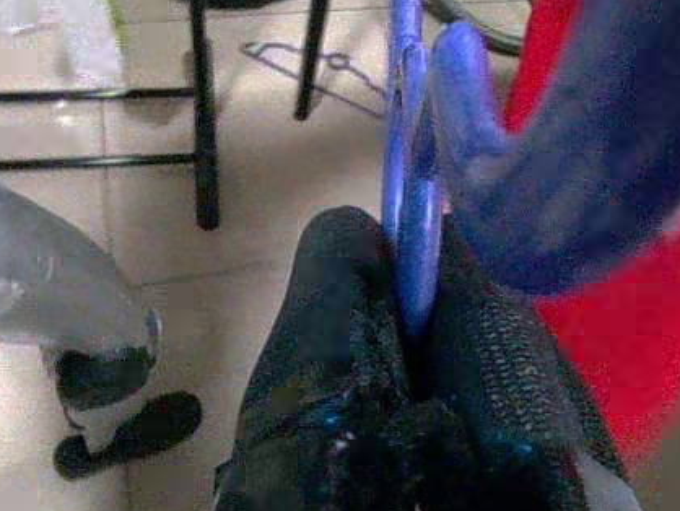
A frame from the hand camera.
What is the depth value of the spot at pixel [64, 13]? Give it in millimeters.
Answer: It's roughly 667 millimeters from the lens.
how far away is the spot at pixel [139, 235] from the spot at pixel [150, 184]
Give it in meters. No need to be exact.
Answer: Approximately 0.09 meters.
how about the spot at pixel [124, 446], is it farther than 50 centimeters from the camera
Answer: yes
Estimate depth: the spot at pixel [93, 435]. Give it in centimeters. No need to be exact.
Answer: About 78 centimeters from the camera.
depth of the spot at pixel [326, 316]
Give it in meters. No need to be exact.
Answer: 0.07 meters from the camera.
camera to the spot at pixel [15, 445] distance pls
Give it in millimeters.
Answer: The camera is 802 millimeters from the spot at pixel [15, 445].
